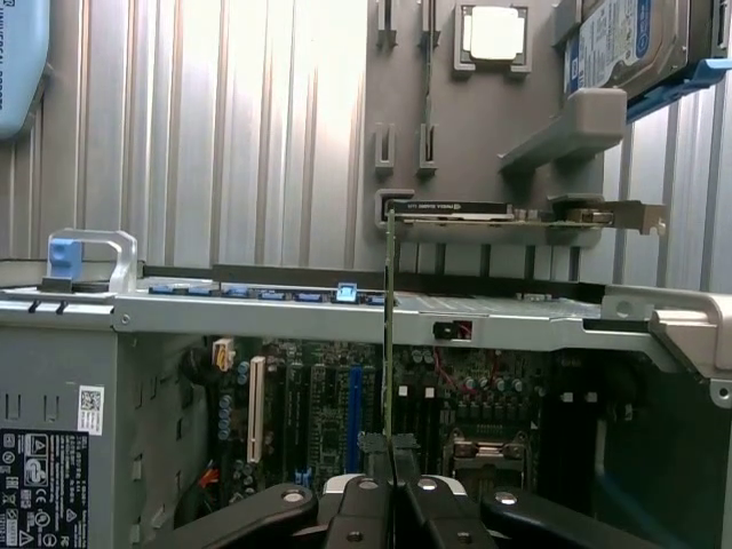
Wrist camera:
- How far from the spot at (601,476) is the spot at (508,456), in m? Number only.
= 0.080
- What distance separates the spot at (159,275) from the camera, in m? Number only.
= 0.390
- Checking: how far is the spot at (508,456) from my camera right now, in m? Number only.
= 0.378
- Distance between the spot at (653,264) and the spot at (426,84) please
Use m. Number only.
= 0.258
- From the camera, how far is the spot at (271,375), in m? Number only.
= 0.377
